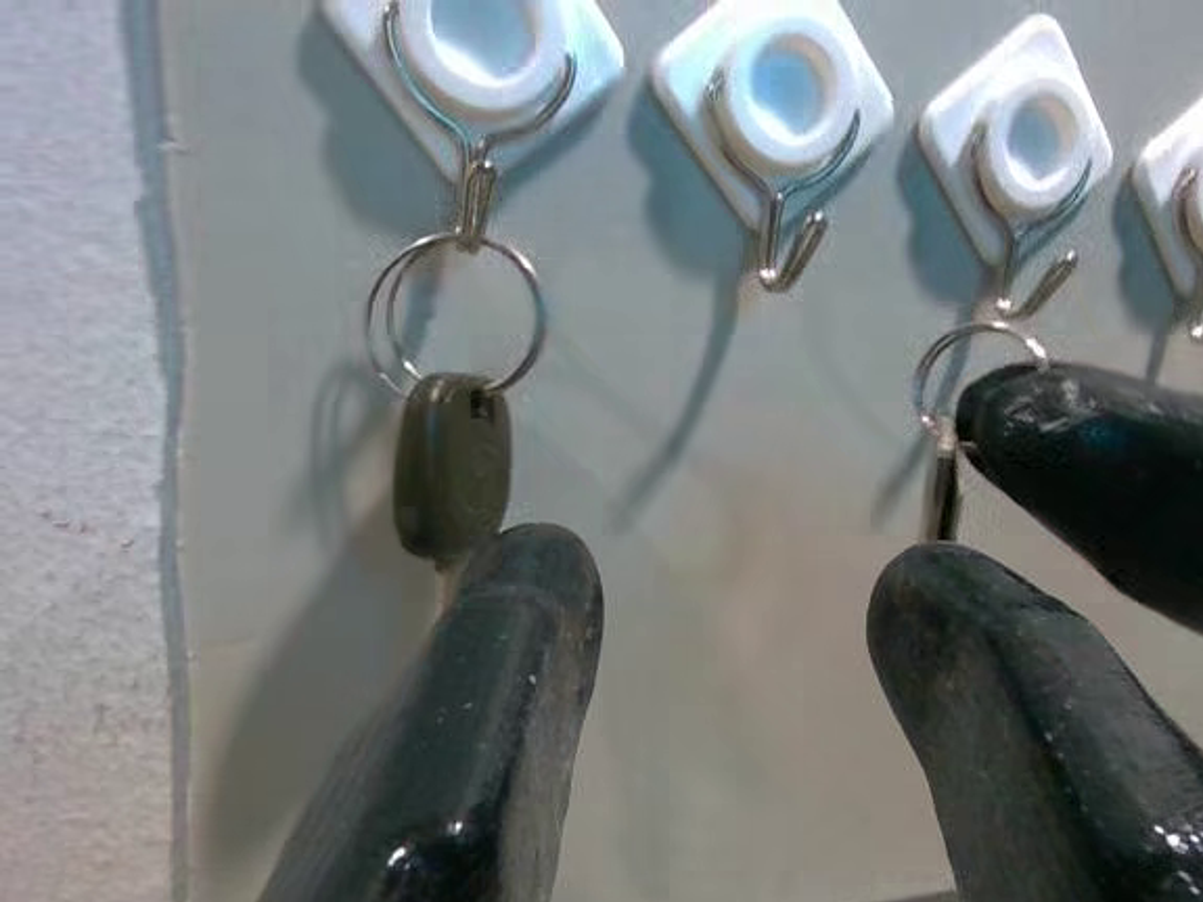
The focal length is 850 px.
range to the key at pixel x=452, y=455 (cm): 14.0
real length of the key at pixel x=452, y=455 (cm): 3.1
